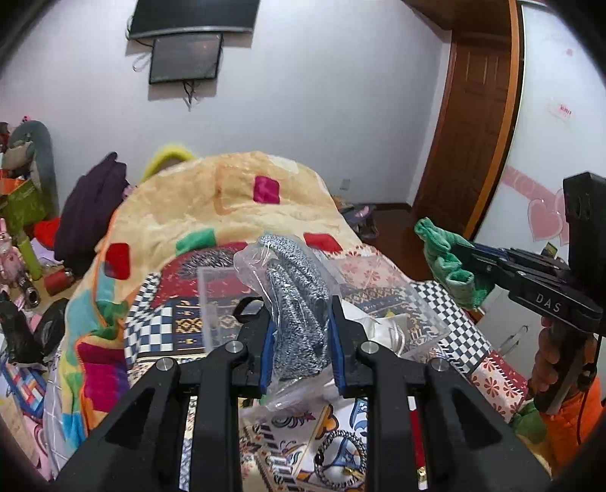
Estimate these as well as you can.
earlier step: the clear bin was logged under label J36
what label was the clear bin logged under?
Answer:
J36
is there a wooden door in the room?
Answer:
yes, there is
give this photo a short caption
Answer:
robot gripper holding a plastic-wrapped item over a messy bed
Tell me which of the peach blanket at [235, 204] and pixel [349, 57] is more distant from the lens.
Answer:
pixel [349, 57]
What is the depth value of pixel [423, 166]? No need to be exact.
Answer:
~201 cm
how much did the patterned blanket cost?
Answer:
can't tell from the photo
